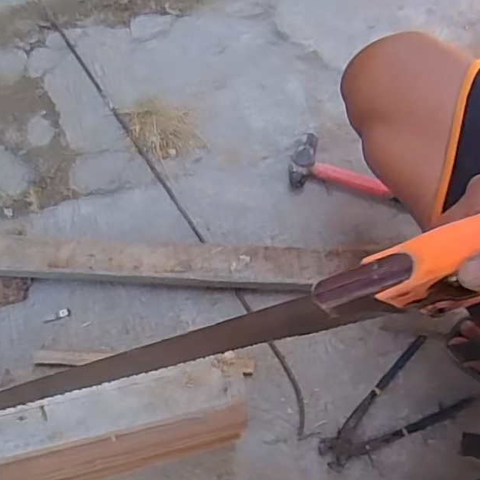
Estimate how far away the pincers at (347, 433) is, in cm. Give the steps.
Edge pixels: (319, 452), (476, 397)
Actual size ≈ 22.3 cm
Size in the image = √((476 − 319)² + (452 − 397)²) = 166 px
Focal length ≈ 540 px
Distance from the camera = focal length × actual size / size in the image = 540 × 22.3 / 166 = 72.5 cm
